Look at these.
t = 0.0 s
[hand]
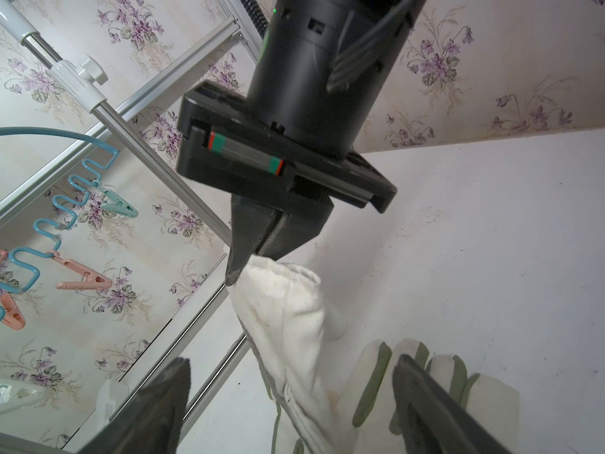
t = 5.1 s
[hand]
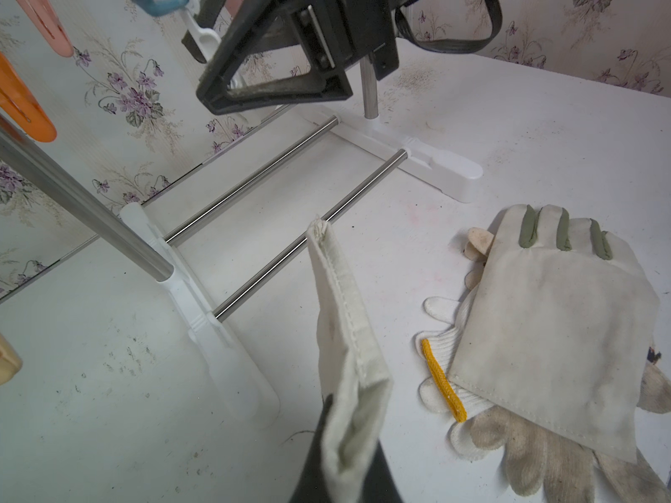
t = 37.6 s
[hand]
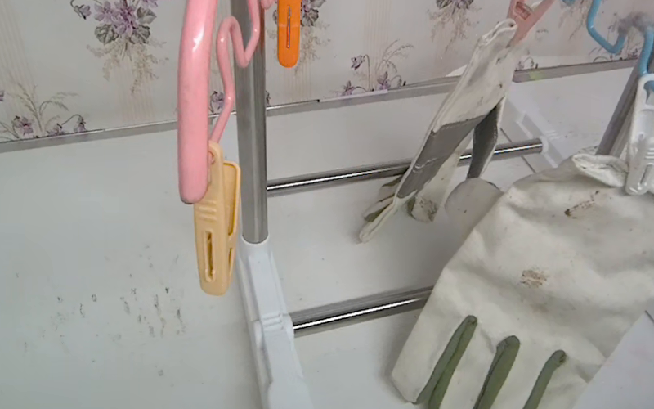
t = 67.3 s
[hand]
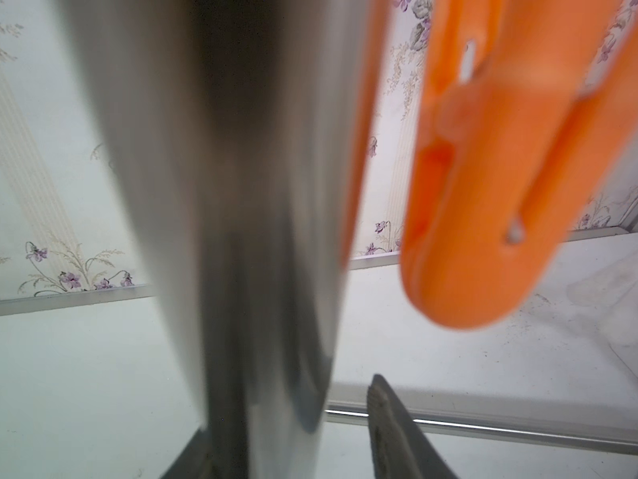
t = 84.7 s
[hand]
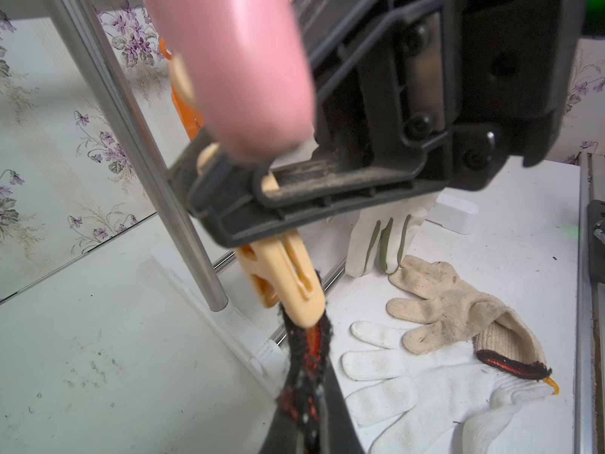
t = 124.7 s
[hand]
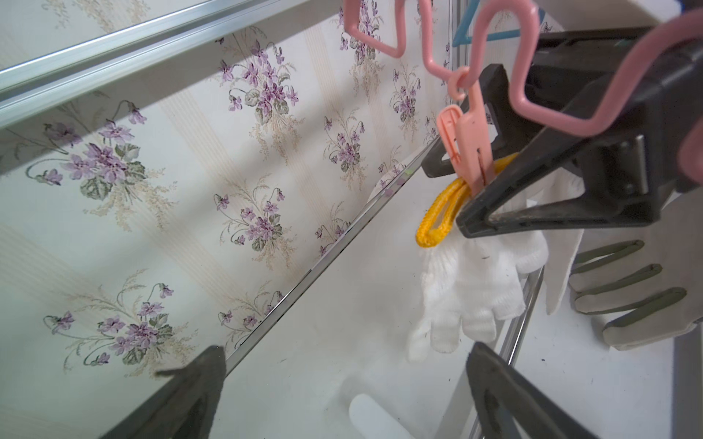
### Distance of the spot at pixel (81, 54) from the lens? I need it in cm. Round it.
21 cm

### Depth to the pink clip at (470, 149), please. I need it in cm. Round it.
13 cm

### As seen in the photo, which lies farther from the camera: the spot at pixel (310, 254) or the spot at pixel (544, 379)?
the spot at pixel (310, 254)

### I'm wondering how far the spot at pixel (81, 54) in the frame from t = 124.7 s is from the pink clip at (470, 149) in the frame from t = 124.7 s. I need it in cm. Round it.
31 cm

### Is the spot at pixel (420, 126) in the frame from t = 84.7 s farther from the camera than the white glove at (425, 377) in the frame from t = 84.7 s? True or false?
false

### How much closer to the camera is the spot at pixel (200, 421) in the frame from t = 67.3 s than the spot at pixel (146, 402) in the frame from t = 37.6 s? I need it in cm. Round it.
23 cm

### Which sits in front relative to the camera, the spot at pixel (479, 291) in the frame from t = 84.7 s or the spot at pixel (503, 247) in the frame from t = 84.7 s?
the spot at pixel (479, 291) in the frame from t = 84.7 s

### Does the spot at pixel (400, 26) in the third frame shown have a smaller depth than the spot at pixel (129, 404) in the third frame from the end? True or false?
false

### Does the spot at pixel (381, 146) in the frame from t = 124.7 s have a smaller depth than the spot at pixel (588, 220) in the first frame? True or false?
false

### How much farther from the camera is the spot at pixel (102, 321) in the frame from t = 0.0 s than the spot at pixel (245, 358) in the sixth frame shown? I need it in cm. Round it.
19 cm

